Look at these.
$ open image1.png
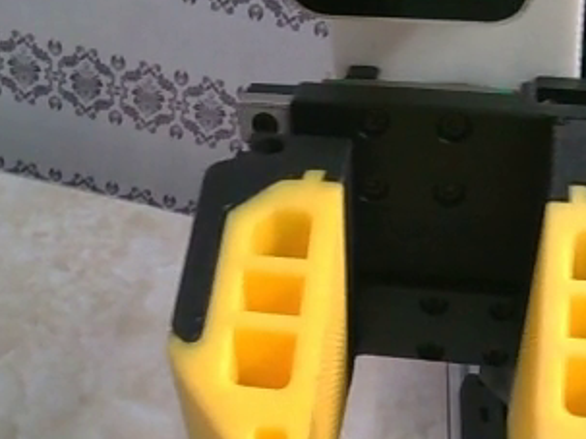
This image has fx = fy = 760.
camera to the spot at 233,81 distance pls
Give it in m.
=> 0.73 meters
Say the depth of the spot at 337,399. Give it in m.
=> 0.14 meters
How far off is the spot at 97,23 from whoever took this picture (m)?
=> 0.73 meters
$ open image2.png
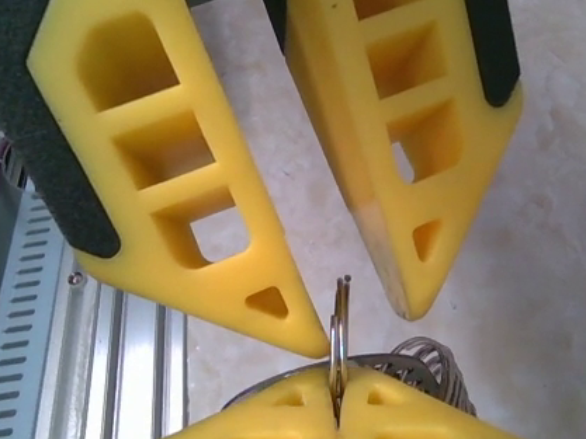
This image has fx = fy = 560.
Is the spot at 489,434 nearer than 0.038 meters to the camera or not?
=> no
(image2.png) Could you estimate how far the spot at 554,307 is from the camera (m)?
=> 0.35 meters
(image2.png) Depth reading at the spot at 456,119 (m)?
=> 0.08 meters
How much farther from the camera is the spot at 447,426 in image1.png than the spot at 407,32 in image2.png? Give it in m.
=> 0.47 meters
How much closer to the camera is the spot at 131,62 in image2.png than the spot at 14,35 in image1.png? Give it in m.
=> 0.67 meters
